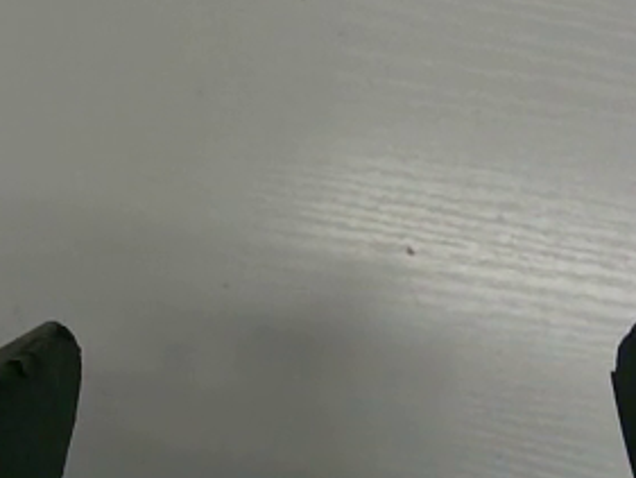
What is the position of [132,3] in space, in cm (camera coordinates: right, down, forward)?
(-5.6, -7.1, 26.8)

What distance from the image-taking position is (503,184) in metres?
0.263

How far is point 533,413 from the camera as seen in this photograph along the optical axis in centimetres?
26.0

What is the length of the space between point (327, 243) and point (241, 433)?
2.38 inches

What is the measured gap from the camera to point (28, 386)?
12.8cm

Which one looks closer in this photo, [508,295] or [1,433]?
[1,433]

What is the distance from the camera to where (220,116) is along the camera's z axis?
0.873ft

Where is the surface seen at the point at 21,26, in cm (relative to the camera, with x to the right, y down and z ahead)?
(-8.9, -6.4, 26.8)

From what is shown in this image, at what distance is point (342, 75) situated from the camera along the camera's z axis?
0.266 meters

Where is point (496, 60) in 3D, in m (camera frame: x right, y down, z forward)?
(0.054, -0.054, 0.265)

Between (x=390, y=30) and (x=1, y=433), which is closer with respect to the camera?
(x=1, y=433)

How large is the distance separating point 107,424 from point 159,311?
36 millimetres

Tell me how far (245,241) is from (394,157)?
51 millimetres

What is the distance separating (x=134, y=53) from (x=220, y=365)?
0.096 m

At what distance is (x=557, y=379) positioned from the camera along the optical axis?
26.0 centimetres

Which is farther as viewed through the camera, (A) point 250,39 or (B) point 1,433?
(A) point 250,39

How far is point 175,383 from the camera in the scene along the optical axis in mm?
263

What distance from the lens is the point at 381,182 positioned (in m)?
0.264

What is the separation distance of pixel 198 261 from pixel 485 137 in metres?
0.093

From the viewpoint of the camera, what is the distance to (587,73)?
264mm

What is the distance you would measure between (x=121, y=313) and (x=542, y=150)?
0.438 feet
